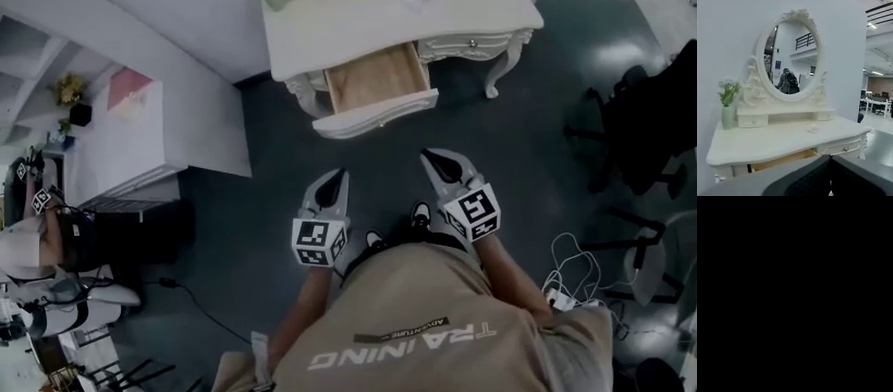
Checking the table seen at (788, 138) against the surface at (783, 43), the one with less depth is the table seen at (788, 138).
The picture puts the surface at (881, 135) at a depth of 268.1 cm.
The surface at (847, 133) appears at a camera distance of 72.5 cm.
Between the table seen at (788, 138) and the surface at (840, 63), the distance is 91.4 cm.
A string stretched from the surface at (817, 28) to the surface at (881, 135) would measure 314.2 cm.
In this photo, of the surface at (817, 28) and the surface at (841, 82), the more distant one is the surface at (841, 82).
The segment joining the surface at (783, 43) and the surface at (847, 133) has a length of 81.7 cm.
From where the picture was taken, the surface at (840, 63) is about 117.8 cm away.
